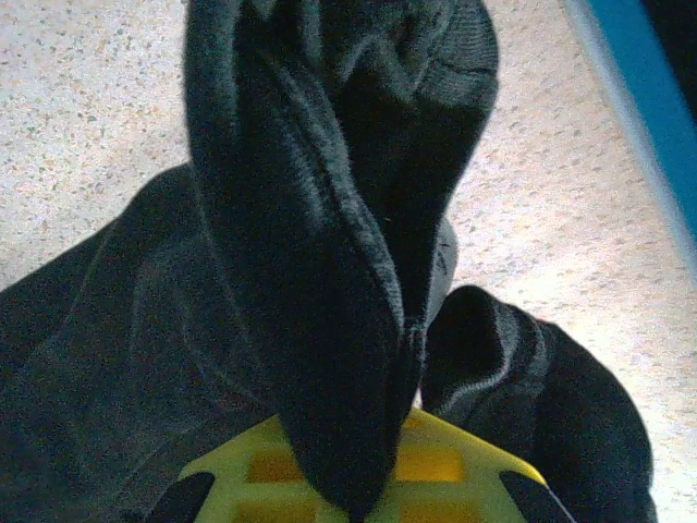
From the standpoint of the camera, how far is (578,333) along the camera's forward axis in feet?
0.914

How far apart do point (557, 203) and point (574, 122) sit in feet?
0.173

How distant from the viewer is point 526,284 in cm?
27.5

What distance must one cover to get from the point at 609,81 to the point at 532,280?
0.454 ft

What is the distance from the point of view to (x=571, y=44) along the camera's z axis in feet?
0.881

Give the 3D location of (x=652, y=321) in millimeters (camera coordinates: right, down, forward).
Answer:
(201, 37, 281)

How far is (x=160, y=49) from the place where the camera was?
0.840ft

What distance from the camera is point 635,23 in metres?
0.276

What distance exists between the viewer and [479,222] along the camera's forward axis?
27.1cm

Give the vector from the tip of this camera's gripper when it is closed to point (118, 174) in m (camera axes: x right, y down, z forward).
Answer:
(-0.143, -0.090, 0.166)

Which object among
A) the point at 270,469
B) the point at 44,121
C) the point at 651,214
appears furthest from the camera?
the point at 651,214

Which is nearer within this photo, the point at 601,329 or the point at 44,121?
the point at 44,121

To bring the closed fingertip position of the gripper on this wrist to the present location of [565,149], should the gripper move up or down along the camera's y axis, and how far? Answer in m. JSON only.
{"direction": "up", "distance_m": 0.109}

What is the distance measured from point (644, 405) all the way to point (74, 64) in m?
0.423

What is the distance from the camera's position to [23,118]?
25.5 cm

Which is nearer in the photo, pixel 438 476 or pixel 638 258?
pixel 438 476

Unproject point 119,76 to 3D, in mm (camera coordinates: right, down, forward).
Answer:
(-140, -115, 256)

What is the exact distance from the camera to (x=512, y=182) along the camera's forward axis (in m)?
0.271

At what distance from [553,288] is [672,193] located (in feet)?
0.338

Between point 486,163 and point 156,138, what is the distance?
20.5 cm

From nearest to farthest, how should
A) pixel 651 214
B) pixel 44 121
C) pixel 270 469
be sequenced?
pixel 270 469, pixel 44 121, pixel 651 214

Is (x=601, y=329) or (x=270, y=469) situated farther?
(x=601, y=329)

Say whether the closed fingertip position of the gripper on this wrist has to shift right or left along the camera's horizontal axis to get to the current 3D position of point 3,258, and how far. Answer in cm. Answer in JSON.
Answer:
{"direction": "left", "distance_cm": 21.4}

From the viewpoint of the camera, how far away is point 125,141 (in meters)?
0.258

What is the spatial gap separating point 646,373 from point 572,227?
4.38 inches

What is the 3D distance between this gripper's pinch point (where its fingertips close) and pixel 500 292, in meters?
0.206

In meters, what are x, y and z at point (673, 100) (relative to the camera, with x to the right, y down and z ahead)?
(0.215, -0.110, 0.281)
